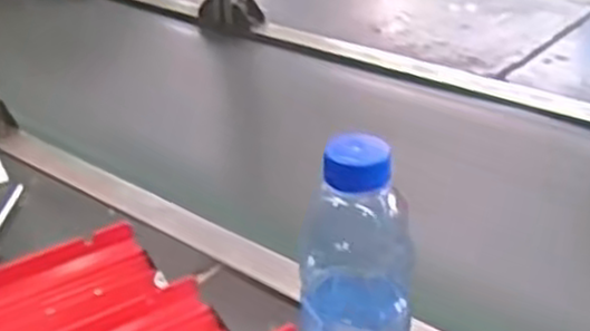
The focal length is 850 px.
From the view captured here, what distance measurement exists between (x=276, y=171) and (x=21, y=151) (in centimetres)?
28.7

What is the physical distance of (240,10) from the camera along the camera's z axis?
1205 mm

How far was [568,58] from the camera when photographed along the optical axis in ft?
3.577

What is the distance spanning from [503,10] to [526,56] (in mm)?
167

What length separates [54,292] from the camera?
19.49 inches

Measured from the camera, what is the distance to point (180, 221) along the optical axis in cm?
79.7

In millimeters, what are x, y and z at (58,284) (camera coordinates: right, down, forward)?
(-141, 71, 498)

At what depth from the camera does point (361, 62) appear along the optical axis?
1080 millimetres

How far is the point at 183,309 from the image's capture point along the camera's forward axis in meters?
0.476

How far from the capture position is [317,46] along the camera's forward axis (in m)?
1.147

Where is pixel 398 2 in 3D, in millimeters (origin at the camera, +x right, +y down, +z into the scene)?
(154, -244, 1288)

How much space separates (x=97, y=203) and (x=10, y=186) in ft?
0.300

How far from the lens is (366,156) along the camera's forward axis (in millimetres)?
510

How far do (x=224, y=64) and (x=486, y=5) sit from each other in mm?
394

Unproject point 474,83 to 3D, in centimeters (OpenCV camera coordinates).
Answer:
(21.1, -9.8, 102.5)

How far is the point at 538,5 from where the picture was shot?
49.19 inches

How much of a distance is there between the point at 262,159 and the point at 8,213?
0.296m
